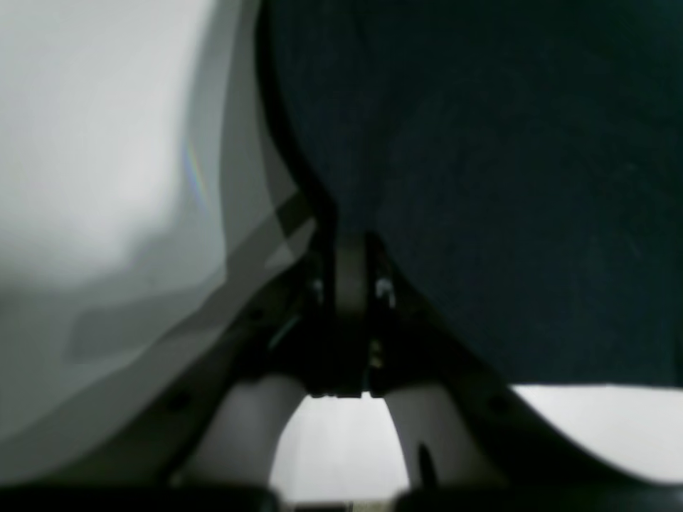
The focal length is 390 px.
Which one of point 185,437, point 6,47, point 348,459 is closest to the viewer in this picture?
point 185,437

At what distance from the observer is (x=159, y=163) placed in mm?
124

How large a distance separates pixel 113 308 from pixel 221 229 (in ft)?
0.138

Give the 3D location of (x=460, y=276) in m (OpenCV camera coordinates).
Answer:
(0.046, 0.008, 0.150)

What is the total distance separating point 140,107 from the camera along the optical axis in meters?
0.120

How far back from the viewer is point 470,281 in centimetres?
15.2

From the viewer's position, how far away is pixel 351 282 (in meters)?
0.099

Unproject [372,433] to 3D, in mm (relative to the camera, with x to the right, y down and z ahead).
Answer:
(12, 69, 149)

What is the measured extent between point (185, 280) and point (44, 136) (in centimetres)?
5.7

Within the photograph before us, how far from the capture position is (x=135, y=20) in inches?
4.55

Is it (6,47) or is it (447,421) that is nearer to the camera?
(447,421)

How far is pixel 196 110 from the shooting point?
128mm

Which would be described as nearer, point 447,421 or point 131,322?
point 447,421

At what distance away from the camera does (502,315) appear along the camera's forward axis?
6.10 inches

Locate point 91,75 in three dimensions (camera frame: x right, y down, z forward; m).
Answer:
(-0.074, -0.053, 0.114)

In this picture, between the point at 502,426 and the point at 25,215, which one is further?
the point at 25,215

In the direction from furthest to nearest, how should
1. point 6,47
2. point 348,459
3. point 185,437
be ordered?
point 348,459
point 6,47
point 185,437

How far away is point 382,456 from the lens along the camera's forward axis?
0.151 metres

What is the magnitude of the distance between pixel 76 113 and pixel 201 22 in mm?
49

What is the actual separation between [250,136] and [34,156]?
0.207ft

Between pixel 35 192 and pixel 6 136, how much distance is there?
0.053ft

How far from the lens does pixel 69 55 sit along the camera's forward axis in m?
0.111
